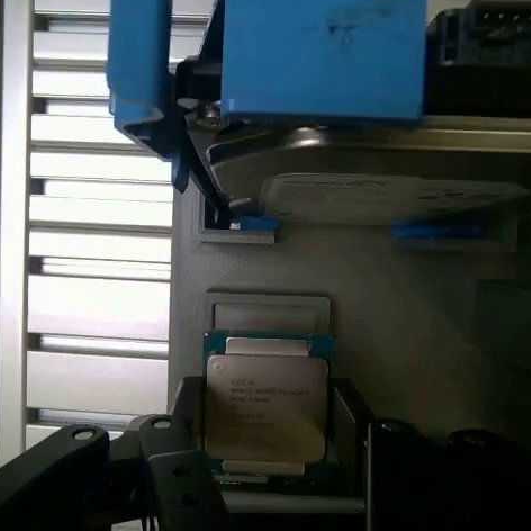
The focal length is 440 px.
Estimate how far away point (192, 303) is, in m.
0.215
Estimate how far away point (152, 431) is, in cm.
10.2
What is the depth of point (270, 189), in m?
0.111
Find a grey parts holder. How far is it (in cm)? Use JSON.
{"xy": [410, 327], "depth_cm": 21.0}
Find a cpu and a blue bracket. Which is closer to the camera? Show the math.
Cpu: pixel (266, 404), depth ≈ 14.1 cm
Blue bracket: pixel (321, 54), depth ≈ 5.6 cm
Comparison: 5.6 < 14.1
Closer: blue bracket
